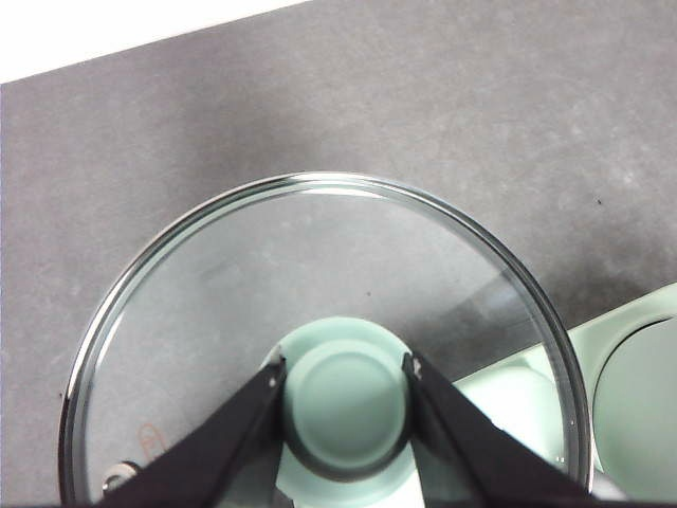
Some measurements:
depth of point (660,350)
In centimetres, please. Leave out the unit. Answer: 29.5
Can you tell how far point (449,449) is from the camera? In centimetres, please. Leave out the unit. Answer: 8.3
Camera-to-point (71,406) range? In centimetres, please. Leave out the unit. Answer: 13.7
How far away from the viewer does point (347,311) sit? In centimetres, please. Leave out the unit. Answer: 37.7
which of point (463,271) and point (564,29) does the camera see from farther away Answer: point (564,29)
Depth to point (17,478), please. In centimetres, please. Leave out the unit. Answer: 32.4
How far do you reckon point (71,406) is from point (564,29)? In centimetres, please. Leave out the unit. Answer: 52.9
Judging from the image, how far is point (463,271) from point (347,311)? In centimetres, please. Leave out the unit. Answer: 10.2
